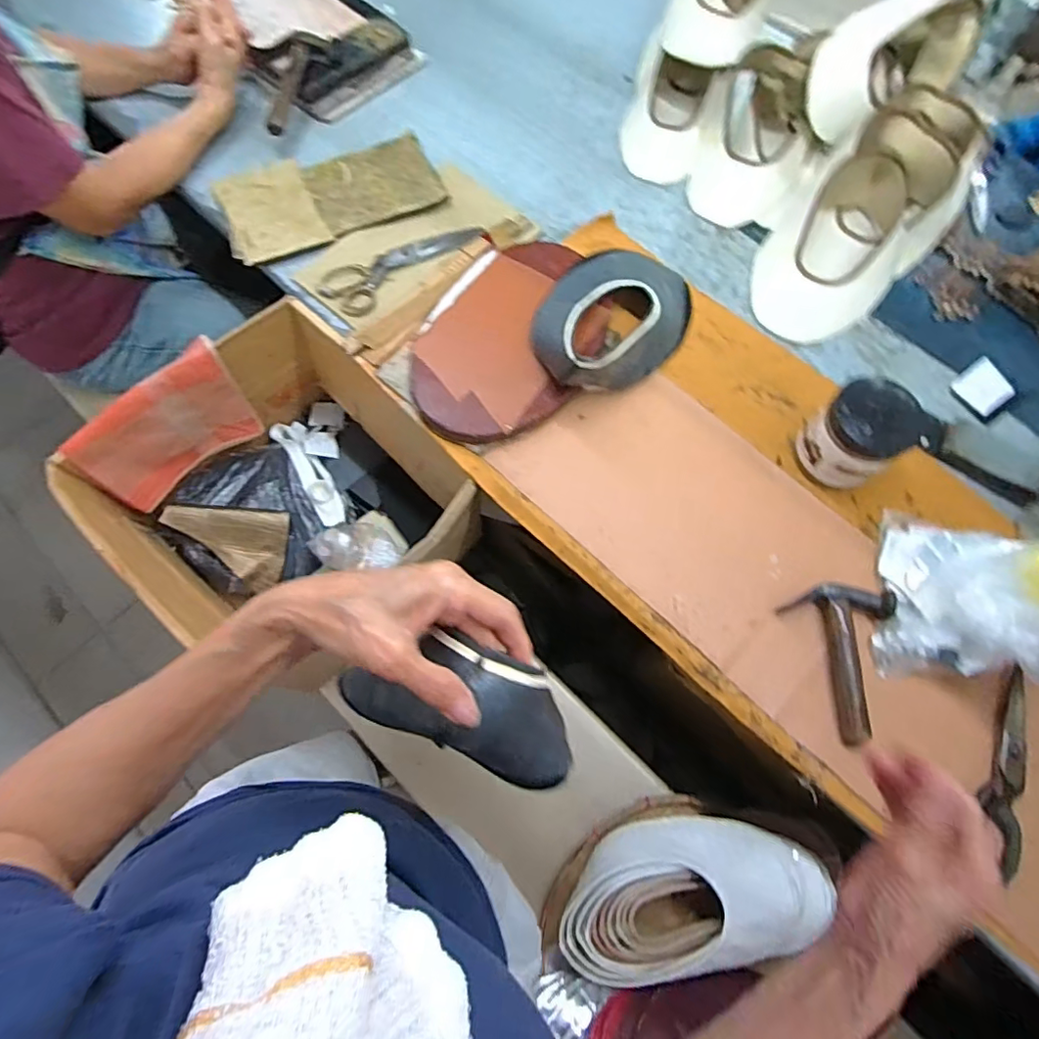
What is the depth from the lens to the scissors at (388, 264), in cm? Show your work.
Opposite edges: (319, 297), (490, 236)
Real size across the line of sight: about 24.1 cm
Size in pixels = sqrt((490 - 319)^2 + (297 - 236)^2) = 182 px
Focal length: about 550 px
Depth = focal length * real size / size in pixels = 550 * 24.1 / 182 = 72.8 cm
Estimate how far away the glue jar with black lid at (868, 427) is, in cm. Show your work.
Opposite edges: (803, 474), (909, 393)
Real size across the line of sight: about 14.6 cm
Size in pixels = sqrt((909 - 803)^2 + (474 - 393)^2) = 133 px
Depth = focal length * real size / size in pixels = 550 * 14.6 / 133 = 60.4 cm
